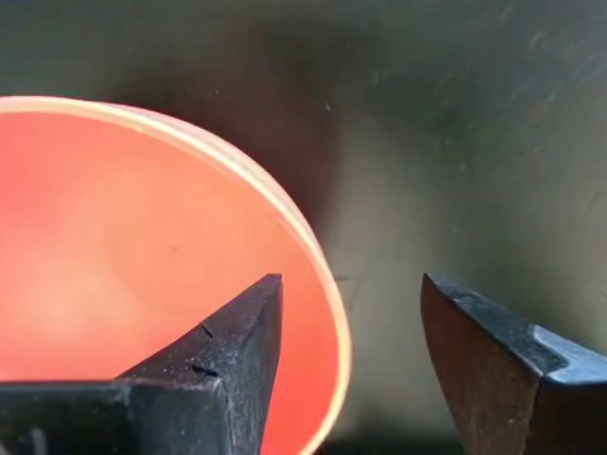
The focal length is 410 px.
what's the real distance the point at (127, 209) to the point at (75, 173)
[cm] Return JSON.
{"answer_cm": 2.4}
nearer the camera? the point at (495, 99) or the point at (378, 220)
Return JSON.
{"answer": "point at (495, 99)"}
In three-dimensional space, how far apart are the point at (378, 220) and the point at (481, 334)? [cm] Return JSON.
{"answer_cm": 10.4}
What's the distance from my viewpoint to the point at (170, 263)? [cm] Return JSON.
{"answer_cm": 17.5}
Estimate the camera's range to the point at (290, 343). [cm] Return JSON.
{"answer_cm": 14.7}
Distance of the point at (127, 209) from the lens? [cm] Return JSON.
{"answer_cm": 16.2}
